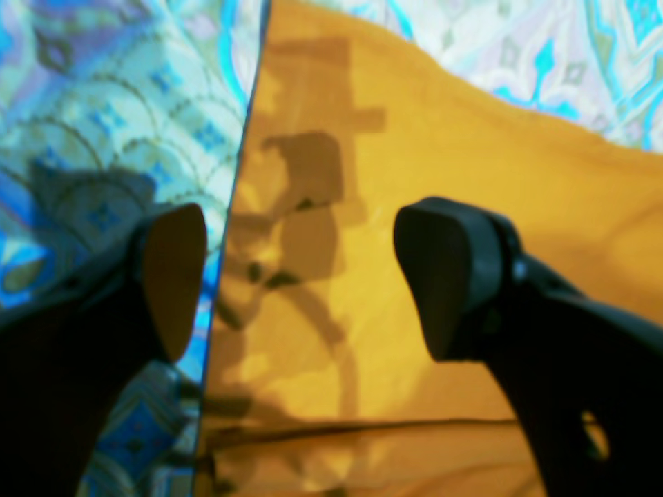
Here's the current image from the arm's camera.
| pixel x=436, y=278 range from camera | 89 mm |
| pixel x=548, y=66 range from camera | 206 mm |
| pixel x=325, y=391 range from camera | 202 mm |
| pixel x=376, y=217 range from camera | 192 mm |
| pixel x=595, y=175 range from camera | 225 mm |
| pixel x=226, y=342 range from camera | 183 mm |
